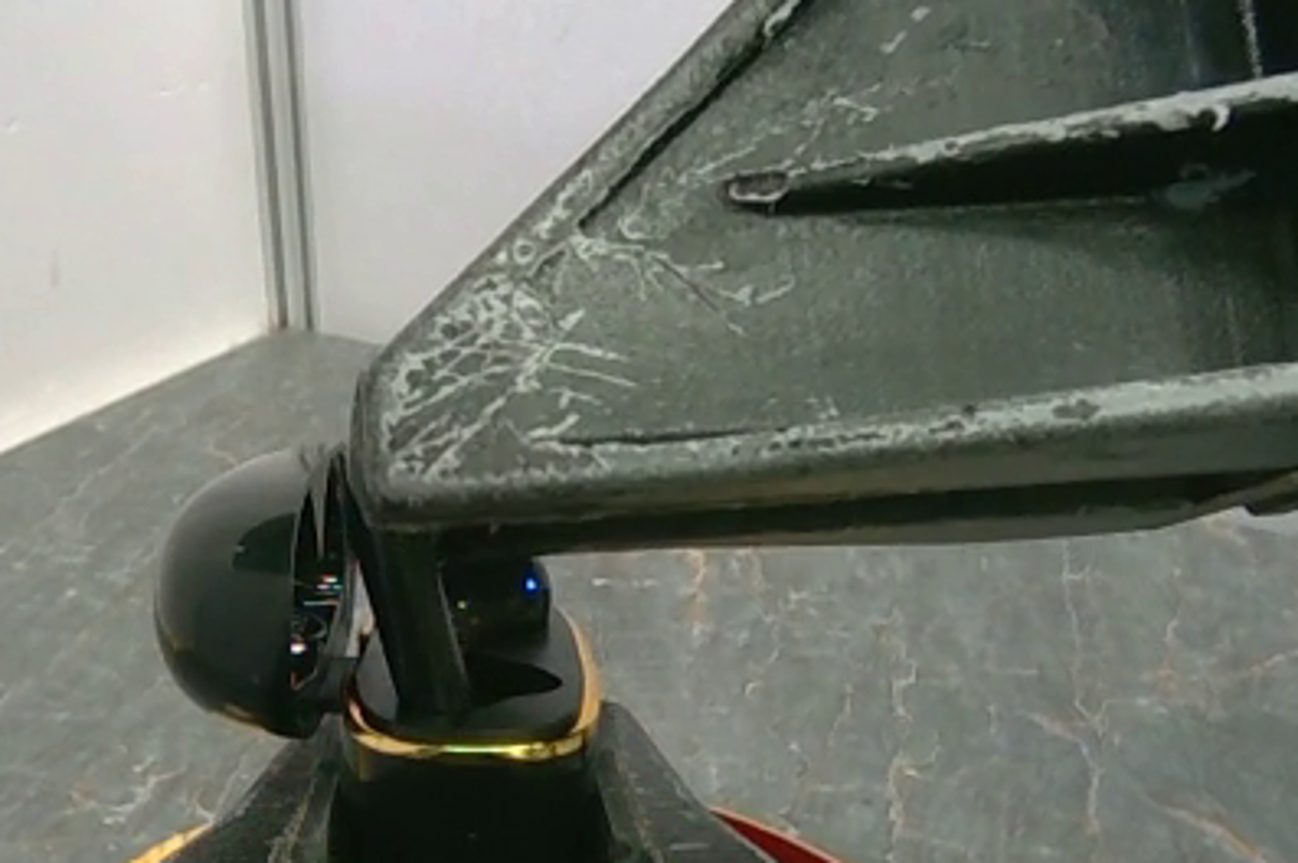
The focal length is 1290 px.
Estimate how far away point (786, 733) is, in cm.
52.6
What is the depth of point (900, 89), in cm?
10.3
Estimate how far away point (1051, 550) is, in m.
0.661
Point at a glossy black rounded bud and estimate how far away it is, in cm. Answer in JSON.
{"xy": [253, 586], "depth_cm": 10.3}
